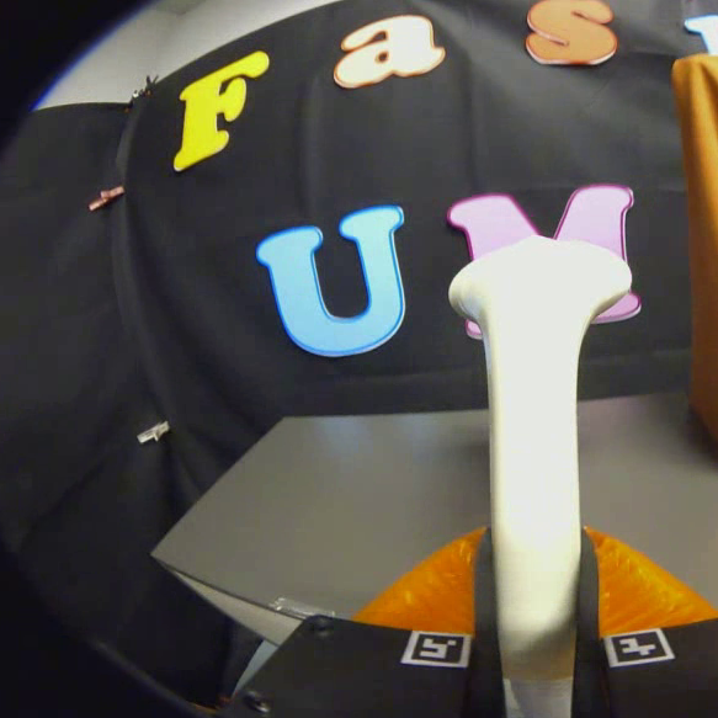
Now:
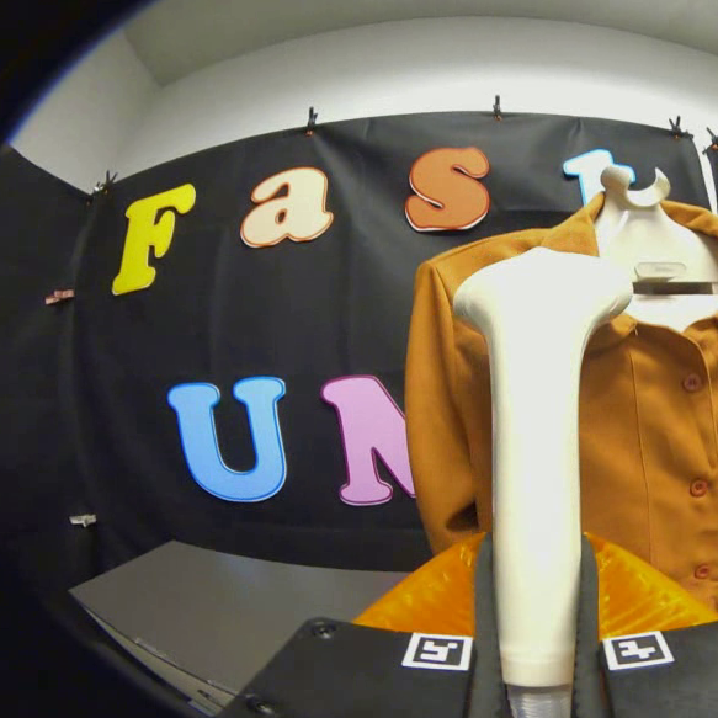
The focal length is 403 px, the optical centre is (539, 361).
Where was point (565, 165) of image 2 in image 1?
[687, 23]
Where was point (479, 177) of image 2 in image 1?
[603, 23]
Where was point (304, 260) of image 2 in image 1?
[416, 92]
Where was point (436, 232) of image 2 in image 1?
[563, 64]
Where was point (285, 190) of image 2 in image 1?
[382, 36]
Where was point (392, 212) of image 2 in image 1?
[512, 47]
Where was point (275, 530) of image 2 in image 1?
[384, 383]
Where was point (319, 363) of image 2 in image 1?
[443, 187]
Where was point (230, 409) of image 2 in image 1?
[336, 249]
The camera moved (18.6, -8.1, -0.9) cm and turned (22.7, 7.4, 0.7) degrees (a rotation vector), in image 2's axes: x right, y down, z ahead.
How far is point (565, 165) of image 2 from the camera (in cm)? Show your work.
In image 1: (687, 23)
Lens distortion: too large to triangulate
Depth: about 95.3 cm
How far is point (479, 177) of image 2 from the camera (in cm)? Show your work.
In image 1: (603, 23)
Lens distortion: too large to triangulate
Depth: about 88.7 cm
